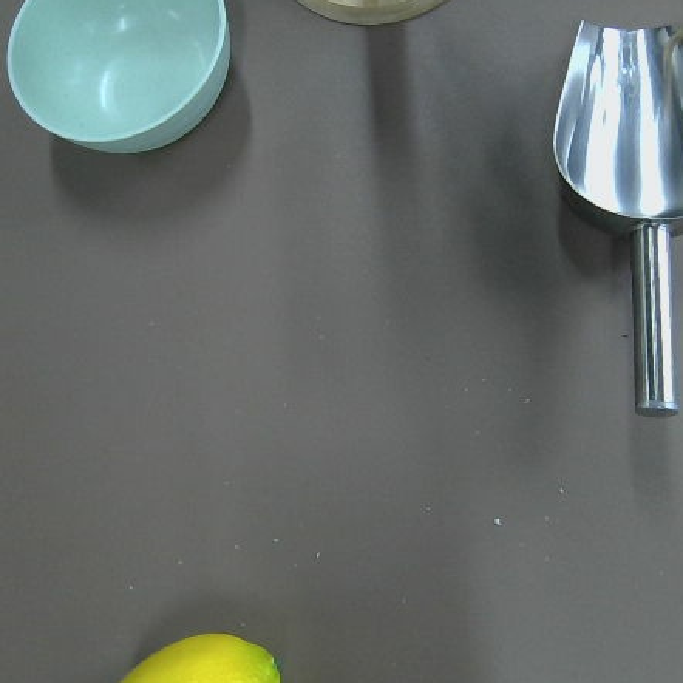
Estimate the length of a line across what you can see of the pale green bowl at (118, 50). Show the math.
Real size ≈ 13.6 cm
Edges: (8, 49), (229, 49)
Size in pixels = 229 - 8 = 221 px
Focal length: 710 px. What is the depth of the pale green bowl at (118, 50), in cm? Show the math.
Distance = focal length × real size / size in pixels = 710 × 13.6 / 221 = 43.7 cm
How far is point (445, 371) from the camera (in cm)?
39.5
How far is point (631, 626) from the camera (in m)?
0.35
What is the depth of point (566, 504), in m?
0.37
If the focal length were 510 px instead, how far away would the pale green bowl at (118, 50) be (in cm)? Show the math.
Distance = focal length × real size / size in pixels = 510 × 13.6 / 221 = 31.4 cm
